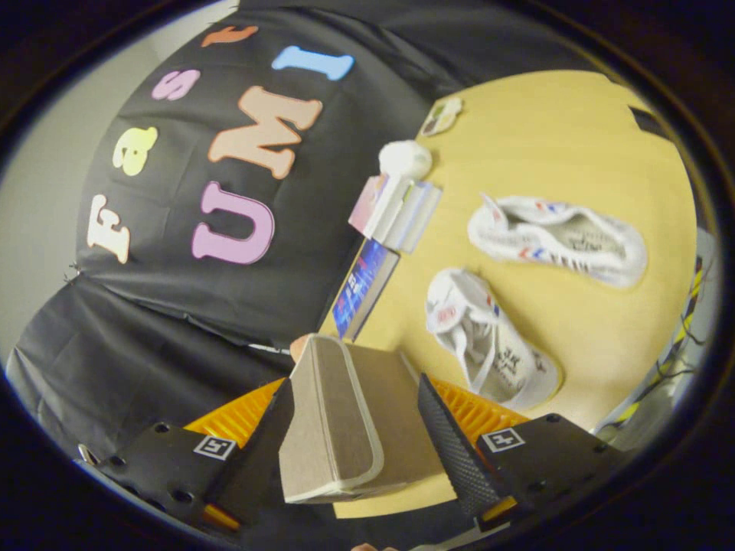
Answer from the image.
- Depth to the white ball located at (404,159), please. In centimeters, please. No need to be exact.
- It's roughly 55 centimeters from the lens.
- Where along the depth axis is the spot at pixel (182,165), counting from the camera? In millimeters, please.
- That's 679 millimeters.
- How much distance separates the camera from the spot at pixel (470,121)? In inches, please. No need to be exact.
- The depth is 19 inches.
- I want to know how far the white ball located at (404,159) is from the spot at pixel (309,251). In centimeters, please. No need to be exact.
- Straight line: 57 centimeters.
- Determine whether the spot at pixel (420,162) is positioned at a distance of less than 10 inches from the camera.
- no
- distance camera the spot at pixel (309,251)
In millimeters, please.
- It's 966 millimeters away.
